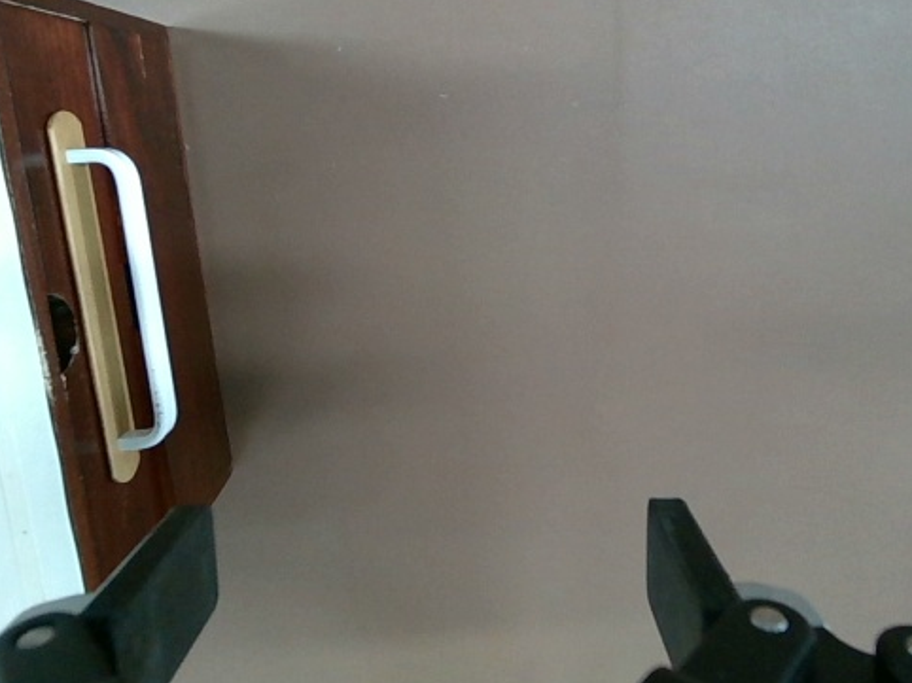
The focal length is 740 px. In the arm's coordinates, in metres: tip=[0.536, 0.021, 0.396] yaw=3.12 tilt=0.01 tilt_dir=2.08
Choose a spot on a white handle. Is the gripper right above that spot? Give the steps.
White handle: pixel (137, 231)
Spot straight below the gripper: (458, 221)
Offset right in the image ≈ -0.171 m
Offset up in the image ≈ 0.019 m
Image right, in the arm's axes = (cos(yaw), sin(yaw)) = (cos(3.12), sin(3.12)) = (-1.000, 0.022)
Image up, in the arm's axes = (-sin(yaw), cos(yaw)) = (-0.022, -1.000)
Move = offset right × image right + offset up × image up = -0.171 × (-1.000, 0.022) + 0.019 × (-0.022, -1.000) = (0.171, -0.023) m
Goal = tip + move = (0.536, 0.021) + (0.171, -0.023) = (0.707, -0.002) m
Length of the move = √(0.171² + (-0.023)²) = 0.173 m
Lined up (within 0.02 m)? 0.173 ≥ 0.02, so no
